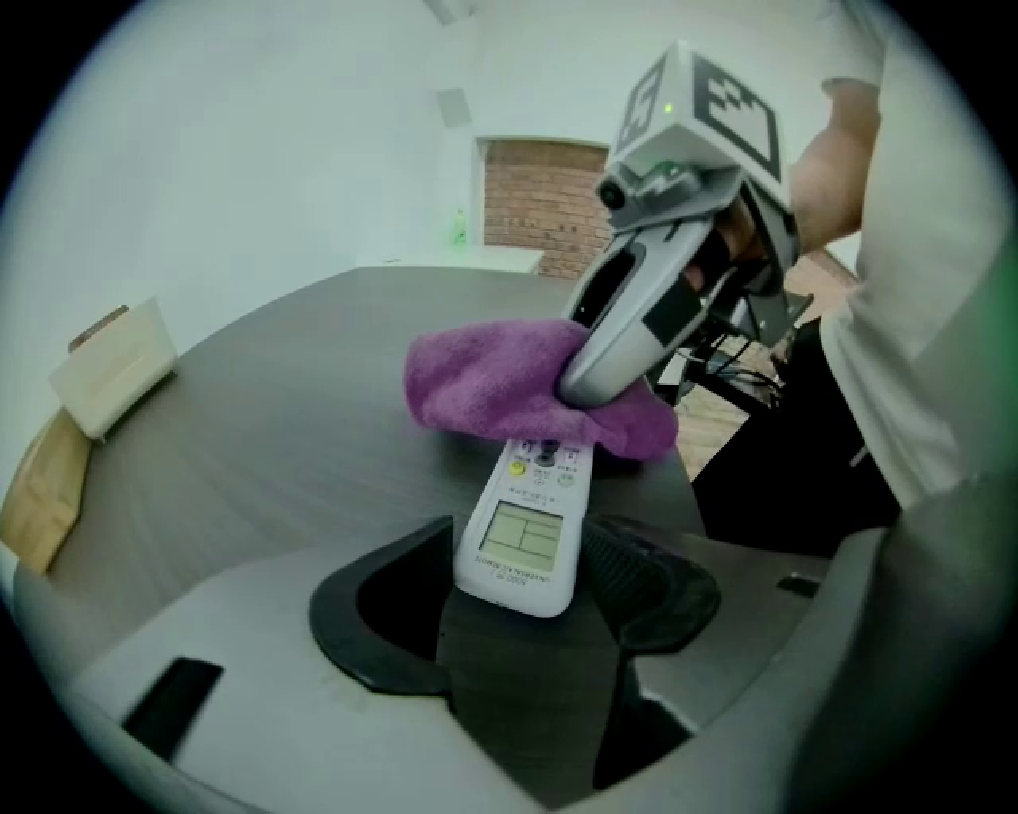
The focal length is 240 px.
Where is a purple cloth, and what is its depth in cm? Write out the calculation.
Position in the image: (482, 380)
Endpoints: (535, 440), (552, 320)
Apparent size = sqrt((552 - 535)**2 + (440 - 320)**2) = 121 px
Physical size ~ 6.1 cm
Depth = focal length * physical size / apparent size = 240 * 6.1 / 121 = 12.1 cm
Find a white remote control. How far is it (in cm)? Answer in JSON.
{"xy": [517, 555], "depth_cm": 8.5}
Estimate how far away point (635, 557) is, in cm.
5.7
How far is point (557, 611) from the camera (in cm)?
7.0
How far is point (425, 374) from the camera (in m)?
0.127
